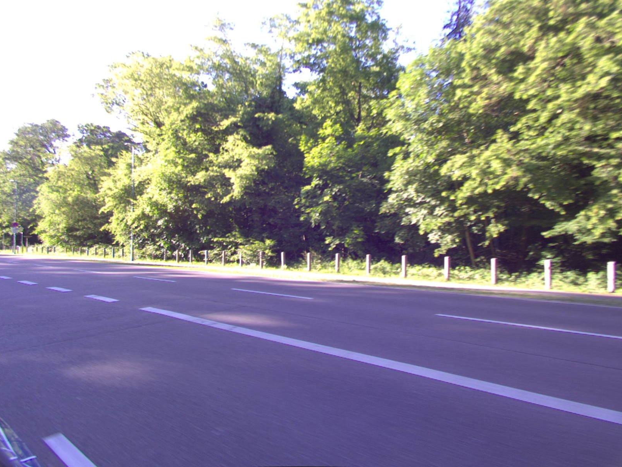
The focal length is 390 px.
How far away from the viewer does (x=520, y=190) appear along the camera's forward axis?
13.7m

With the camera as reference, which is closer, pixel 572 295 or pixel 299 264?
pixel 572 295

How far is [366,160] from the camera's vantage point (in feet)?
65.2

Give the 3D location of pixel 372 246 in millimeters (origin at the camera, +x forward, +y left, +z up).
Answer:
(20225, -3166, -647)

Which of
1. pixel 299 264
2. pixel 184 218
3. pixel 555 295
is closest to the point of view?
pixel 555 295

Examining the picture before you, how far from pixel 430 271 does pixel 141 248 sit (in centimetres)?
2130

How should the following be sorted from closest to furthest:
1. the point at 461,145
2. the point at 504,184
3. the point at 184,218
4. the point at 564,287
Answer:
the point at 504,184 → the point at 564,287 → the point at 461,145 → the point at 184,218

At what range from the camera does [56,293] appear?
9.88 meters

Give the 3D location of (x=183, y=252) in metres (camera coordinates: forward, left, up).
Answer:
(26.90, 8.94, -1.31)

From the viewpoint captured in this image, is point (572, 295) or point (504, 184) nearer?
point (572, 295)

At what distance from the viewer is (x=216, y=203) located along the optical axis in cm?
2250

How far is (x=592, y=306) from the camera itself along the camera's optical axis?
25.2ft

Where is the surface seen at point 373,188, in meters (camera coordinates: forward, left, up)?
(22.44, -3.57, 2.51)

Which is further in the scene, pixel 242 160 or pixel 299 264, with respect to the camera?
pixel 242 160

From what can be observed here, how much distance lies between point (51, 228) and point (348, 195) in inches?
1324

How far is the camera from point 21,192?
156 feet

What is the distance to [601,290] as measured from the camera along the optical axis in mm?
11351

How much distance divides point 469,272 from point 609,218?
5.17 meters

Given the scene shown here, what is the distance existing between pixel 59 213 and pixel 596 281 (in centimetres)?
3953

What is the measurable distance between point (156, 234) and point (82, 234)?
16295 millimetres

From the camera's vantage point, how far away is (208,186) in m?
23.8

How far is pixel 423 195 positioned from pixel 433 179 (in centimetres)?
89

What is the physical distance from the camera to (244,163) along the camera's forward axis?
75.9 ft
